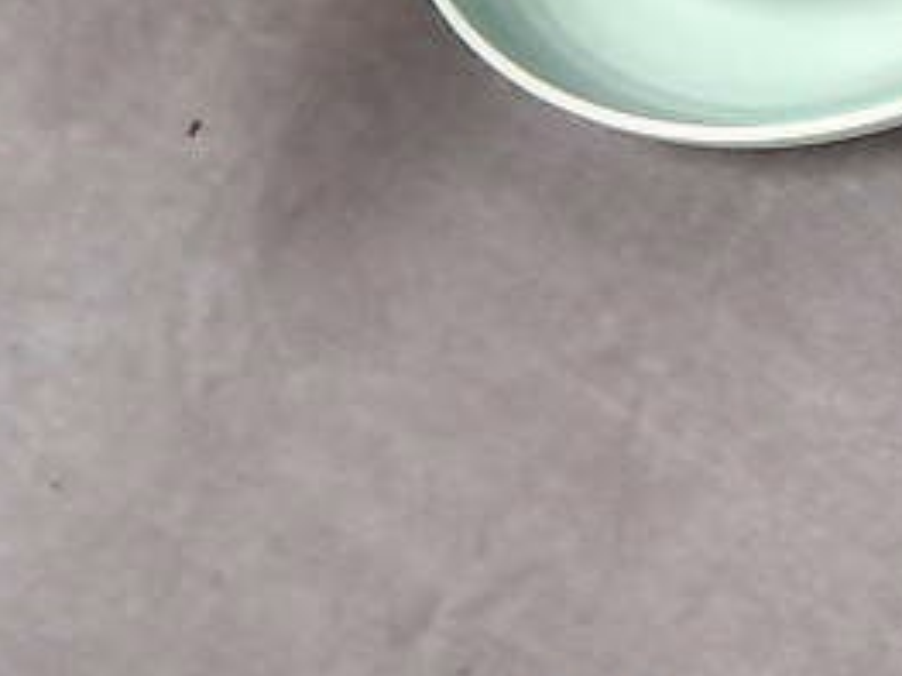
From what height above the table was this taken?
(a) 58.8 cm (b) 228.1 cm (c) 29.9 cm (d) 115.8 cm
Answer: c
